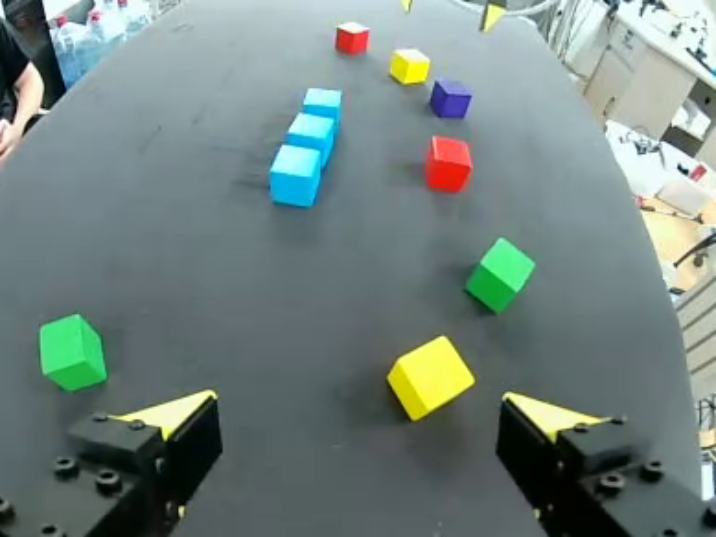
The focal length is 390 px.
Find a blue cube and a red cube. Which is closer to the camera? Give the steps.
Blue cube: at (293, 171), depth ≈ 25.5 cm
Red cube: at (448, 157), depth ≈ 28.4 cm
Comparison: 25.5 < 28.4
Closer to the camera: blue cube
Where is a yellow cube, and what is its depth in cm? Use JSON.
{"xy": [427, 377], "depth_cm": 18.2}
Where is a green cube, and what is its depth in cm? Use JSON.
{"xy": [69, 342], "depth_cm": 16.3}
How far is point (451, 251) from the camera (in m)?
0.27
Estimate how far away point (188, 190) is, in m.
0.27
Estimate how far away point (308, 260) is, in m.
0.25
